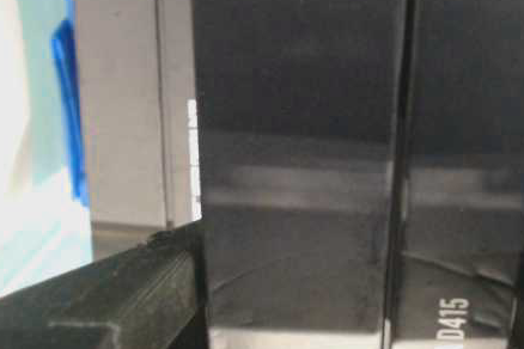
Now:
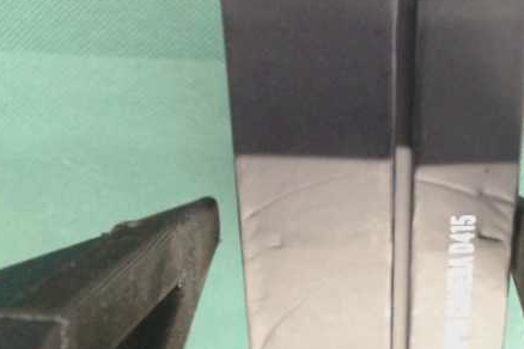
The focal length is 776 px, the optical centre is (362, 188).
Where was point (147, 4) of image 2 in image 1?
hidden
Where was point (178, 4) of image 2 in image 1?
hidden
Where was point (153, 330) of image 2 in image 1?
on the gripper
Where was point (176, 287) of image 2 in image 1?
on the gripper
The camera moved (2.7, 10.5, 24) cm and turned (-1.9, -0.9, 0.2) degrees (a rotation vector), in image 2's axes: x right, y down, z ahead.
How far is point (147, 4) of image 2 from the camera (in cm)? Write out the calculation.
In image 1: hidden, so can't triangulate
Depth ~ 20.9 cm
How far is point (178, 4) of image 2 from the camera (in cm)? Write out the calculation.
In image 1: hidden, so can't triangulate
Depth ~ 20.9 cm
